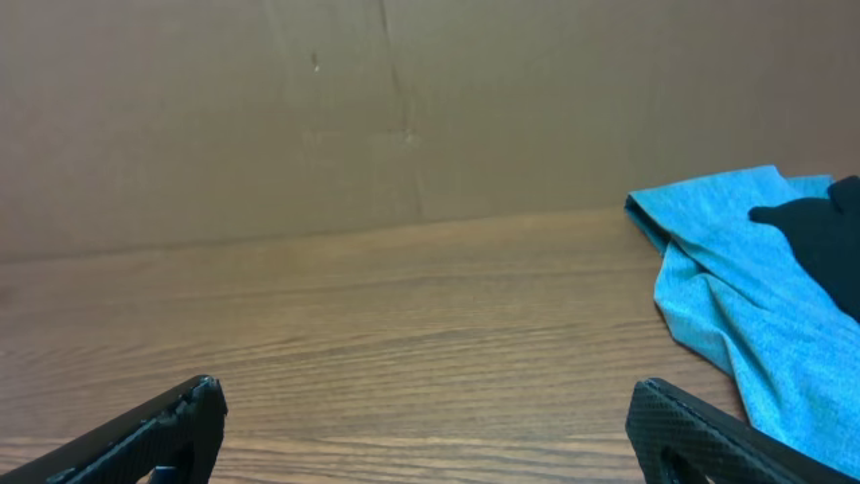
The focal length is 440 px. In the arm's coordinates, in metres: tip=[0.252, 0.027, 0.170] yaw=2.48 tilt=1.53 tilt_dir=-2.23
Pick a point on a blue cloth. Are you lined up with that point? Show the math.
Blue cloth: pixel (750, 313)
Spot straight below the gripper: below the picture
Gap right in the picture ≈ 0.208 m
Gap up in the picture ≈ 0.179 m
Picture right, in the arm's axes = (cos(yaw), sin(yaw)) = (cos(2.48), sin(2.48)) = (-0.789, 0.614)
Picture up, in the arm's axes = (-sin(yaw), cos(yaw)) = (-0.614, -0.789)
Move = gap right · picture right + gap up · picture up = 0.208 · (-0.789, 0.614) + 0.179 · (-0.614, -0.789) = (-0.274, -0.014) m
New position = tip + move = (0.252, 0.027) + (-0.274, -0.014) = (-0.022, 0.013) m
Distance to move = √((-0.274)² + (-0.014)²) = 0.274 m
Lined up (within 0.02 m)? 0.274 ≥ 0.02, so no
